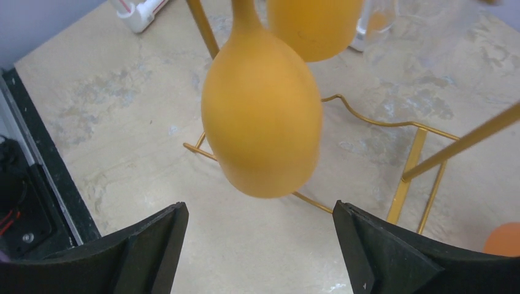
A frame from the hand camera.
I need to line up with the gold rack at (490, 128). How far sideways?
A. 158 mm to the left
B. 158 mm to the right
B.
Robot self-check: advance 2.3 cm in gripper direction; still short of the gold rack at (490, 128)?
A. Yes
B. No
A.
